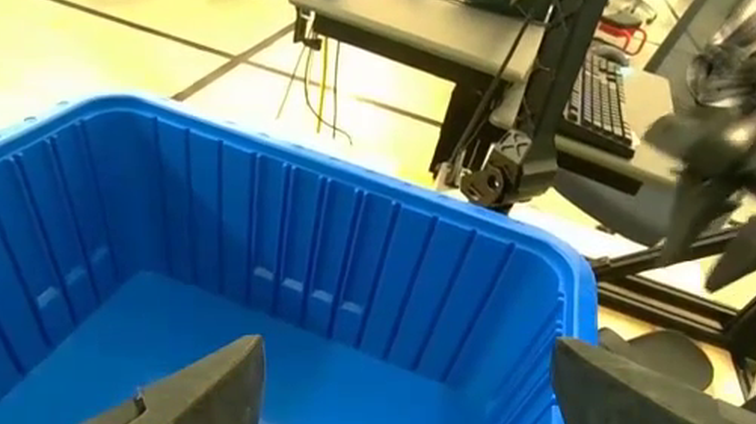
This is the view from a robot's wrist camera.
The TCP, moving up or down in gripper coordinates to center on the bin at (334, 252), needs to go 8.1 centimetres down.
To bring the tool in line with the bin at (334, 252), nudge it left.
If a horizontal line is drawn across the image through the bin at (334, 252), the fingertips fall below it.
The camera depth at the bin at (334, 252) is 44.6 centimetres.
